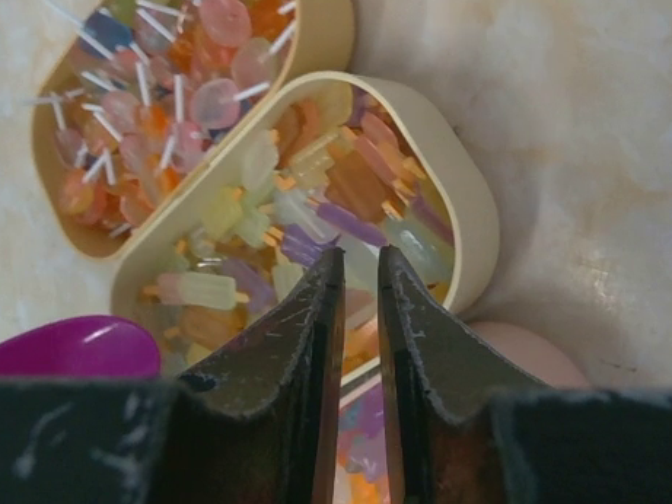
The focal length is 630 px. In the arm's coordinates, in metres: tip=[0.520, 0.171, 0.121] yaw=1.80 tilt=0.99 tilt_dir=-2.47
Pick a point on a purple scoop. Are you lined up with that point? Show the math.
Purple scoop: at (88, 347)
Spot straight below the gripper: (469, 232)
Offset right in the image ≈ -0.178 m
Offset up in the image ≈ -0.062 m
Image right, in the arm's axes = (cos(yaw), sin(yaw)) = (cos(1.80), sin(1.80)) = (-0.227, 0.974)
Image up, in the arm's axes = (-sin(yaw), cos(yaw)) = (-0.974, -0.227)
Move = offset right × image right + offset up × image up = -0.178 × (-0.227, 0.974) + (-0.062) × (-0.974, -0.227) = (0.101, -0.159) m
Goal = tip + move = (0.520, 0.171) + (0.101, -0.159) = (0.621, 0.012) m
Length of the move = √(0.101² + (-0.159)²) = 0.188 m
Lined up (within 0.02 m)? 0.188 ≥ 0.02, so no
